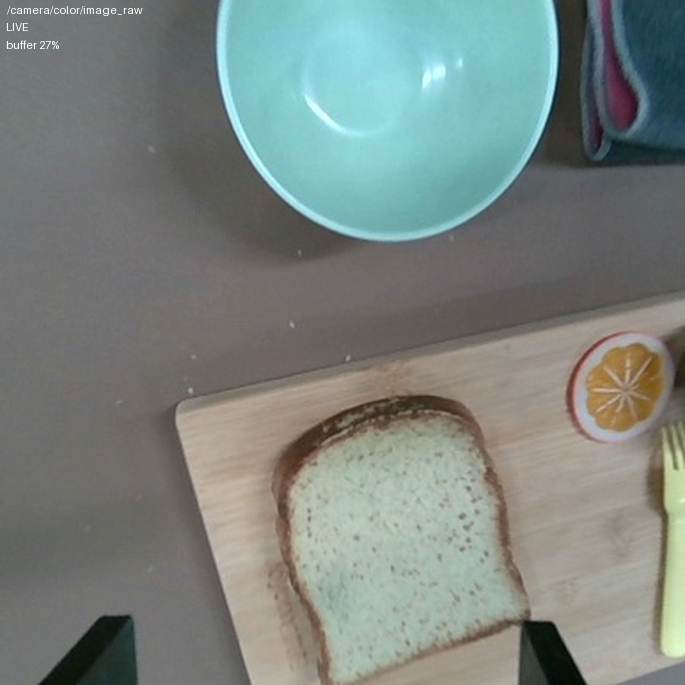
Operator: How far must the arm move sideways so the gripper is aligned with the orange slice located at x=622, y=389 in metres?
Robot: Close to 0.134m to the right.
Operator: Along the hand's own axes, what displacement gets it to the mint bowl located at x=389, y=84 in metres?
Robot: Move the gripper 0.016m to the right, 0.169m up and 0.133m forward.
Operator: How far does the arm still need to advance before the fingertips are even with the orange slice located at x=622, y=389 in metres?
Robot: That'd be 0.184m.
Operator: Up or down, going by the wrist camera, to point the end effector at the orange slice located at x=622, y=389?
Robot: Up, in the camera frame.
